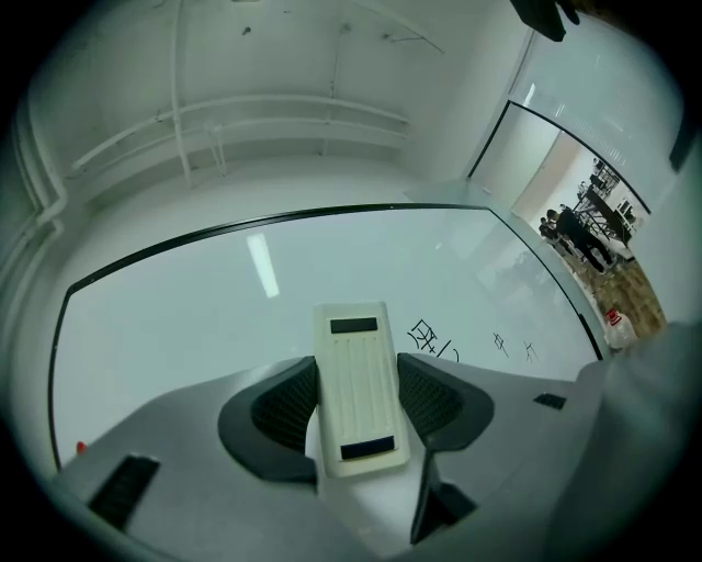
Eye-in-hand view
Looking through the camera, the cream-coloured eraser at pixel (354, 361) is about 0.095m away.
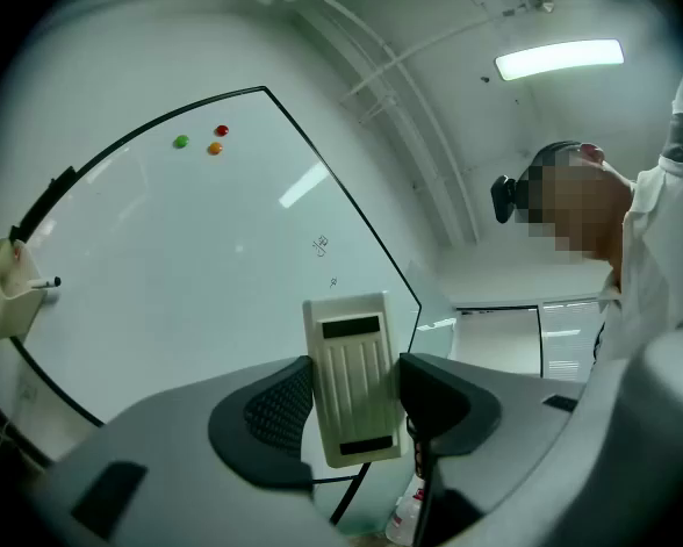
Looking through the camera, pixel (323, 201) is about 0.511m away.
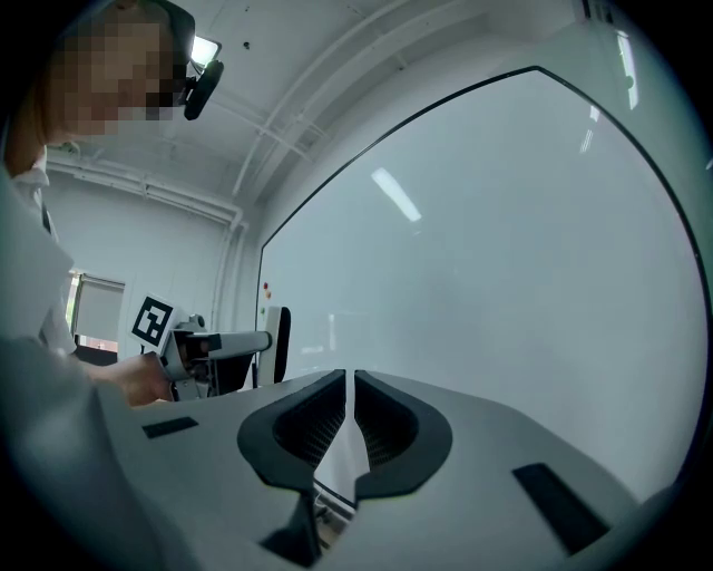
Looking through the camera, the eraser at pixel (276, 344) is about 0.205m away.
